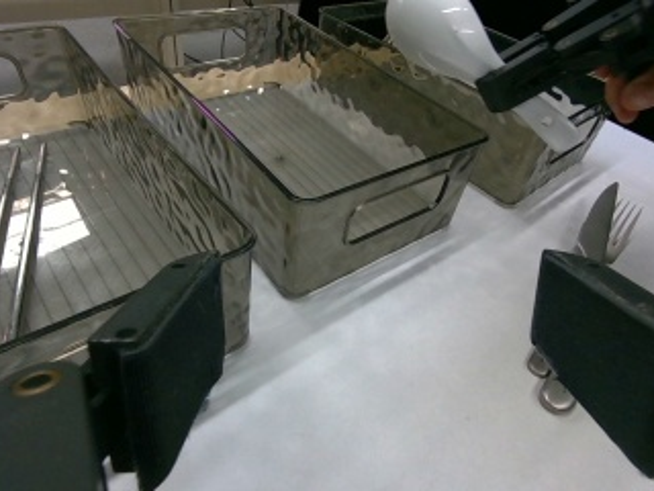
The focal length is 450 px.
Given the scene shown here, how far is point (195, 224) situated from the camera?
0.246 m

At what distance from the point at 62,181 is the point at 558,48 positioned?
0.322 m

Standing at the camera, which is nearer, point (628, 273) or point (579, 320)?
point (579, 320)

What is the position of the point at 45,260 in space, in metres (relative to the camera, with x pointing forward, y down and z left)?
(0.263, 0.009, 0.163)

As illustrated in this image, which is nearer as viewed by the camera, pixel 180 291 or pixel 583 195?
pixel 180 291

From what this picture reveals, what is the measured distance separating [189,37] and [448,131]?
248 mm

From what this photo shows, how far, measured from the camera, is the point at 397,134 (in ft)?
1.161

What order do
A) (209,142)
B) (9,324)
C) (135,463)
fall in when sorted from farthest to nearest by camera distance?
(209,142) > (9,324) > (135,463)

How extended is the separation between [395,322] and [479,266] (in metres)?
0.085

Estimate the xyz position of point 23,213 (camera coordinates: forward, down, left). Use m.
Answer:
(0.289, -0.020, 0.193)

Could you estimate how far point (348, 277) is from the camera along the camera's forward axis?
0.286m

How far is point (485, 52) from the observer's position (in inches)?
9.34

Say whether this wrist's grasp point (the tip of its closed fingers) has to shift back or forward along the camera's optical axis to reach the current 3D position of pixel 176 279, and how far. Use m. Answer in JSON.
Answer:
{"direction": "back", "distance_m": 0.031}

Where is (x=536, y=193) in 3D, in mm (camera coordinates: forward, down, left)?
(387, -47, -187)

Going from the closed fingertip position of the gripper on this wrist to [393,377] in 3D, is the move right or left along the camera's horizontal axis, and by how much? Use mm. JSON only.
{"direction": "right", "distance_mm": 22}

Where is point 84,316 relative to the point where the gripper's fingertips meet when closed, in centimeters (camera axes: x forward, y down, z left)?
(4.2, 1.7, 9.7)

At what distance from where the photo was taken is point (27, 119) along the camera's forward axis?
34.5 cm

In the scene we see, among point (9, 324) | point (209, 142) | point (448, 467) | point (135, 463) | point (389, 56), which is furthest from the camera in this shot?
point (389, 56)

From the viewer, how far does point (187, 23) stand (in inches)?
15.23

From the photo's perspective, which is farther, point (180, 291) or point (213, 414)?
point (213, 414)

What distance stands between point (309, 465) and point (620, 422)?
15.6 cm

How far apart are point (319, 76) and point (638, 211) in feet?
1.036

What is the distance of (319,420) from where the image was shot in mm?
215

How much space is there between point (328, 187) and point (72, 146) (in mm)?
198

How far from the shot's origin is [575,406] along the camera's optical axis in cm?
23.6

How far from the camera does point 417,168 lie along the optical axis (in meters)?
0.252

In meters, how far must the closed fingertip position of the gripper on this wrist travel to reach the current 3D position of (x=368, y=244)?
0.163
